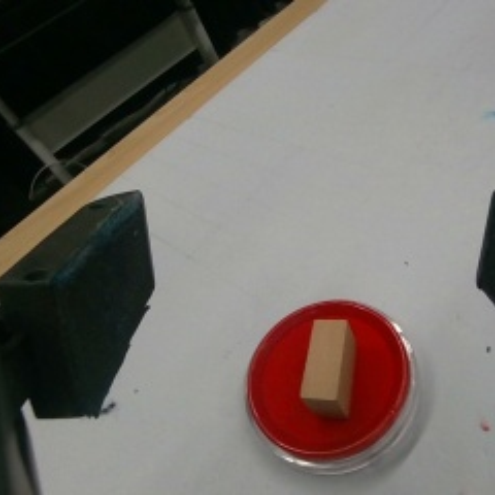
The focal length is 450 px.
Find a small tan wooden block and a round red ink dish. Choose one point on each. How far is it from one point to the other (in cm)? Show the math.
Small tan wooden block: pixel (326, 376), depth ≈ 17.7 cm
Round red ink dish: pixel (326, 446), depth ≈ 18.2 cm
Gap across the image ≈ 3.0 cm
Depth gap = 18.2 − 17.7 = 0.5 cm
Total distance = √(gap across the image² + depth gap²) = √(3.0² + 0.5²) = 3.0 cm
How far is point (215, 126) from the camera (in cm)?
40.8
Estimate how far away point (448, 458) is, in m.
0.177
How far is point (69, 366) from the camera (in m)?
0.071
